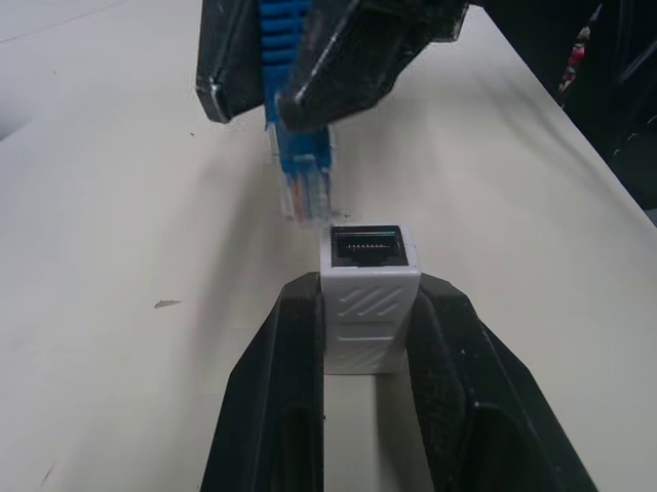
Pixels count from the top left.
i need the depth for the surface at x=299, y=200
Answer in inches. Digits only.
2.9

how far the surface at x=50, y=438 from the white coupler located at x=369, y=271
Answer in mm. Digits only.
82

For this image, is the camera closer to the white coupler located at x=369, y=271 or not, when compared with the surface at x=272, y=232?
yes

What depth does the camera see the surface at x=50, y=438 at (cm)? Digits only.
9.1

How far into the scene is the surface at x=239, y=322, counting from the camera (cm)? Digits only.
11.6

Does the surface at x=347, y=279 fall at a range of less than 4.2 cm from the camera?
no

